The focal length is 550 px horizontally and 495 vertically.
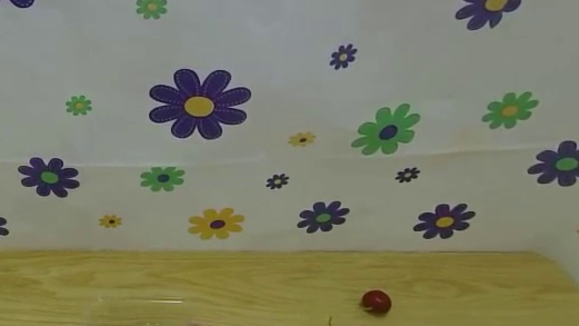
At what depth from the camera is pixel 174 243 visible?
0.72 metres

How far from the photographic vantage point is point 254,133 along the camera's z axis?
23.14 inches

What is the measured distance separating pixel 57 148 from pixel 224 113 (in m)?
0.19

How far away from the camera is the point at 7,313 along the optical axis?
1.942 feet

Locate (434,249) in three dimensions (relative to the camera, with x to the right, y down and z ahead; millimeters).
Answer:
(181, 127, 795)

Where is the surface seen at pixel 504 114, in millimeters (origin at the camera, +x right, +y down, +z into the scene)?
(216, -55, 672)

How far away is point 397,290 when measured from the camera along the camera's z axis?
73.8 centimetres

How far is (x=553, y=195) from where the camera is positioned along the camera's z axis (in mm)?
754

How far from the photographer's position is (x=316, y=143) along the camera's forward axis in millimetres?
622

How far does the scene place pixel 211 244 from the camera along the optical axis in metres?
0.72

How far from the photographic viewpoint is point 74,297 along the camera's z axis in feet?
2.07

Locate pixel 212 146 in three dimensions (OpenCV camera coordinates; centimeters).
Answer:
(-8.1, -2.0, 59.0)

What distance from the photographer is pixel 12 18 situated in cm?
44.9
